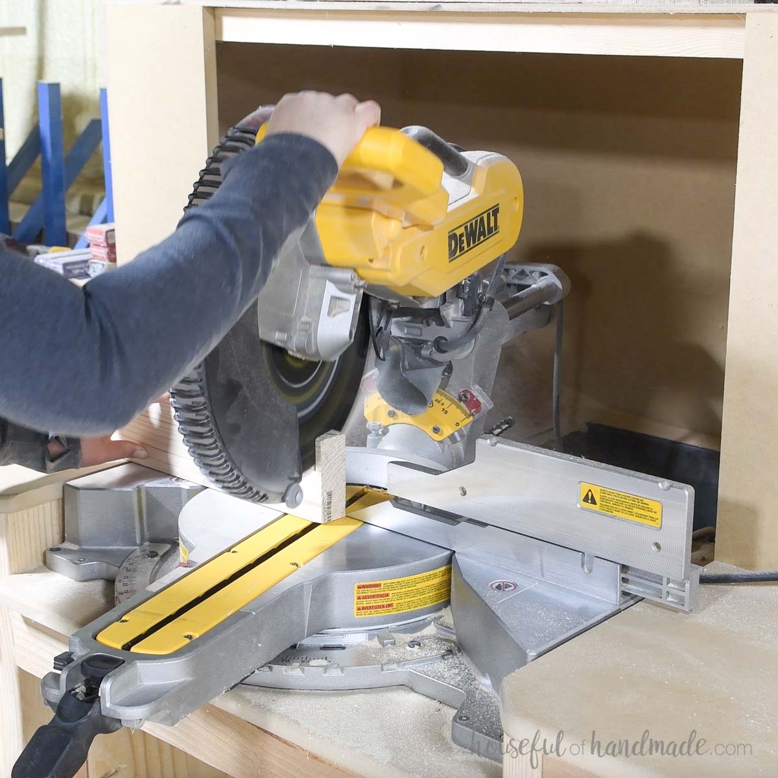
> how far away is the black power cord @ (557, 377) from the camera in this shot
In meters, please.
Roughly 2.043 meters.
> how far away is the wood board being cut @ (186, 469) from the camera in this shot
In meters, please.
Roughly 1.811 meters.
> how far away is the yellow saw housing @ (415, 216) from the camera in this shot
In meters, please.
Roughly 1.401 meters.
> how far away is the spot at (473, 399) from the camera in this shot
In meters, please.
Roughly 1.641 meters.
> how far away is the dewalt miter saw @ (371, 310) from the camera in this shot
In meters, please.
Roughly 1.603 meters.
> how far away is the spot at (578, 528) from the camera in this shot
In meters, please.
Roughly 1.520 meters.
